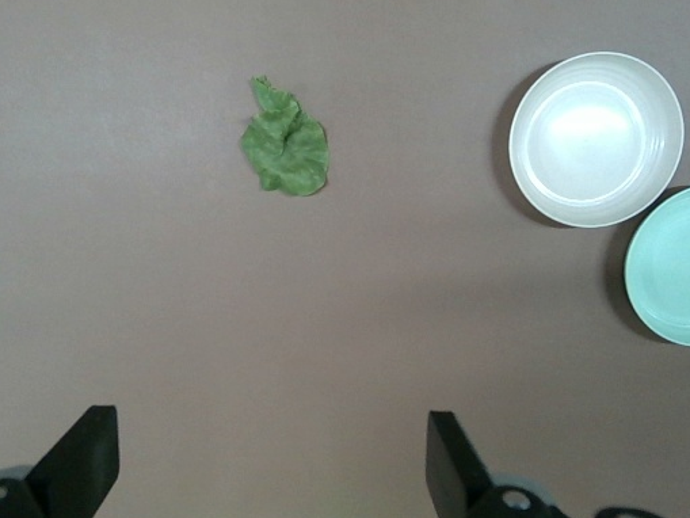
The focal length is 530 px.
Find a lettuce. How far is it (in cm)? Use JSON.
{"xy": [286, 144], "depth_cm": 61.9}
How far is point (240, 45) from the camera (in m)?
0.611
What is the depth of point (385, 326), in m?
0.660
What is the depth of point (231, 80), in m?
0.617
